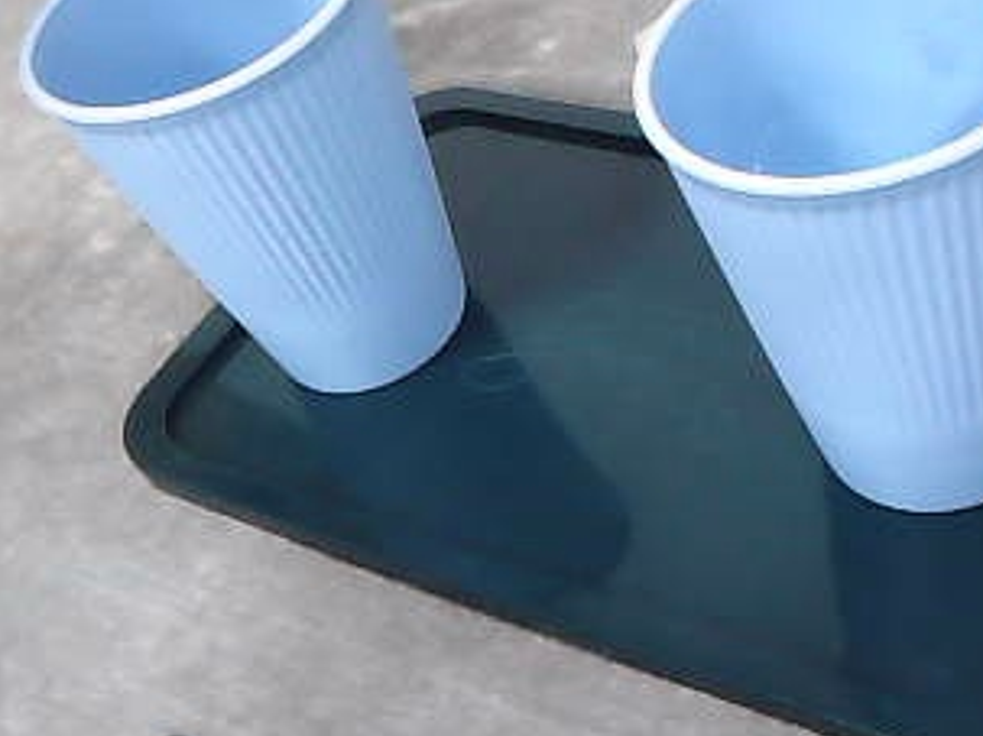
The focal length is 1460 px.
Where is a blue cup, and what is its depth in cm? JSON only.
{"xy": [180, 11], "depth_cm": 37.3}
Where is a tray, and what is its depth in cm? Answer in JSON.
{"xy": [598, 468], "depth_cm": 36.1}
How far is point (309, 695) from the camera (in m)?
0.34
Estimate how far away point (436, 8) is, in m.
0.52
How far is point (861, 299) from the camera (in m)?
0.27
